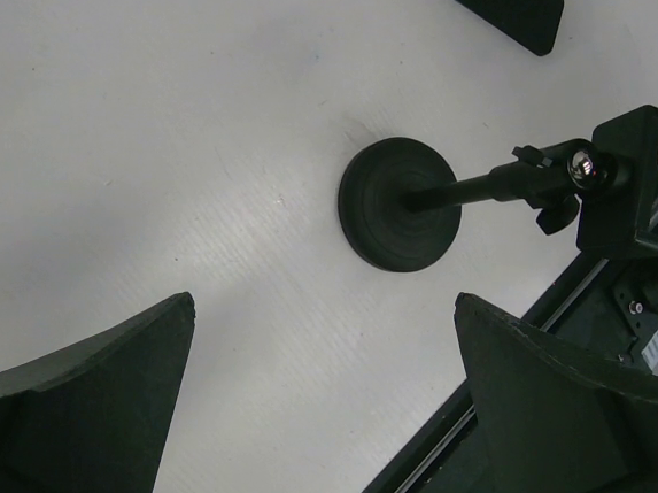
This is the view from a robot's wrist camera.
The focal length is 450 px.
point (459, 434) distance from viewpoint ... 15.8 in.
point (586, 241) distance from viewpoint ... 9.0 in.
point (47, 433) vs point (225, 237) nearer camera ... Point (47, 433).
